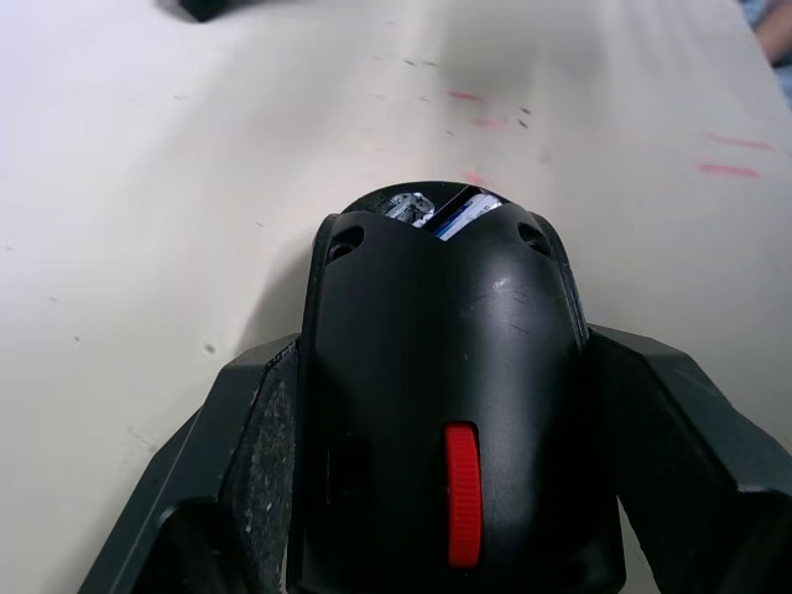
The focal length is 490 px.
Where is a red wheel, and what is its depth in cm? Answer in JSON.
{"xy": [459, 491], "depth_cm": 6.9}
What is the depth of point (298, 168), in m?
0.161
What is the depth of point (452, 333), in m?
0.087
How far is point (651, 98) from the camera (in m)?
0.199
